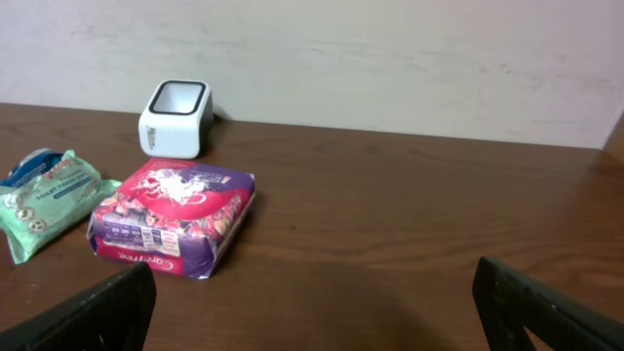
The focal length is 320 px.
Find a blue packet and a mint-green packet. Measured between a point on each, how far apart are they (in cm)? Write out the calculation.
Blue packet: pixel (42, 160), depth ≈ 37.8 cm
Mint-green packet: pixel (44, 205), depth ≈ 31.0 cm
Offset in the image plane ≈ 7.7 cm
Depth offset = 37.8 - 31.0 = 6.8 cm
Straight-line distance = √(offset in the image plane² + depth offset²) = √(7.7² + 6.8²) = 10.3 cm
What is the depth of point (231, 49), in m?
0.540
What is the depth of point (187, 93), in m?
0.482
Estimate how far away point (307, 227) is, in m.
0.357
